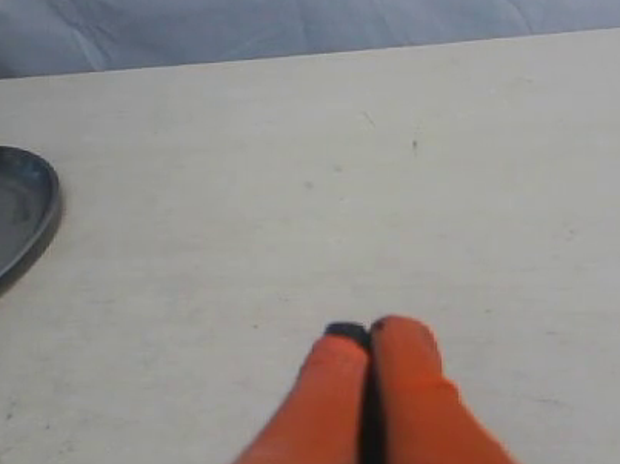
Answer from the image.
Input: camera to pixel 513,217 distance pls
[cm] Spell it out.
Output: Forty-four centimetres
Input: Is pixel 128,308 more distant from the camera than 84 centimetres?
Output: No
Input: Out of pixel 423,269 and pixel 599,60, which is closer in?
Output: Pixel 423,269
Input: Could you tell me how far apart pixel 128,308 and pixel 599,60 really are? [cm] Spell it out.
Output: Forty-one centimetres
